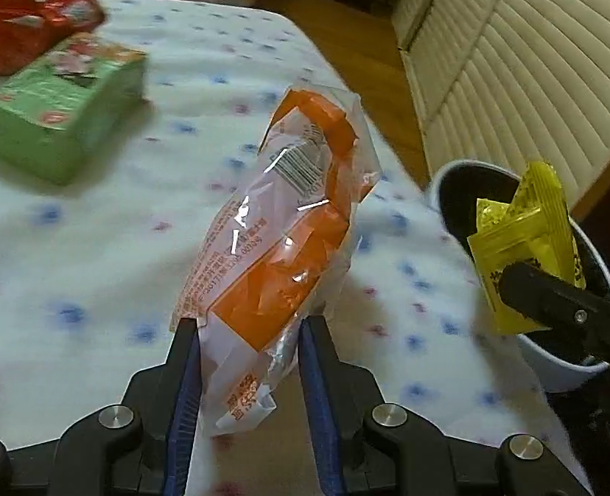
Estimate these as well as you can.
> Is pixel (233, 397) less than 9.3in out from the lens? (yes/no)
yes
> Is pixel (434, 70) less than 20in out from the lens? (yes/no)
no
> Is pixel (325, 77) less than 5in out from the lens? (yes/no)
no
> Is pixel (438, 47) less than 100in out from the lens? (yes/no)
yes
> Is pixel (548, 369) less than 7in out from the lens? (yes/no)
no
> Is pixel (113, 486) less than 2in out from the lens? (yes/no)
no
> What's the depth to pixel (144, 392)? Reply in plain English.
The estimated depth of pixel (144, 392) from the camera is 3.4in.
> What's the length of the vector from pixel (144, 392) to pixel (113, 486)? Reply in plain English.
The estimated distance from pixel (113, 486) to pixel (144, 392) is 1.0in.
